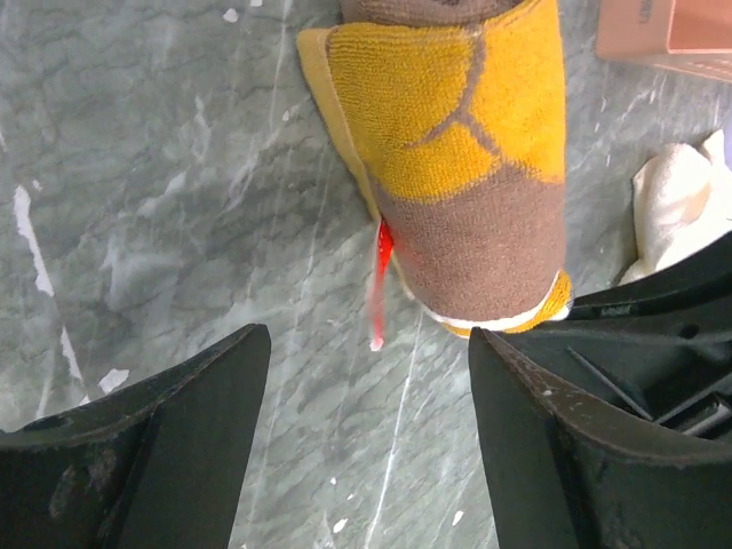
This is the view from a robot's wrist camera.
Determine whether the spot at pixel (x=486, y=28) is positioned at a distance of less than 10 inches from the camera. Yes or no? -> yes
Determine whether the spot at pixel (x=439, y=446) is positioned at a distance of less than 6.4 inches from the camera. Yes or no? -> no
Determine whether the spot at pixel (x=56, y=140) is positioned at a distance of less than 8 inches from the camera. Yes or no? -> yes
Determine whether the spot at pixel (x=668, y=25) is positioned at a distance of less than 6 inches from the camera. Yes or no? -> no
Determine whether the spot at pixel (x=133, y=273) is positioned at a distance of less than 9 inches from the camera. Yes or no? -> yes
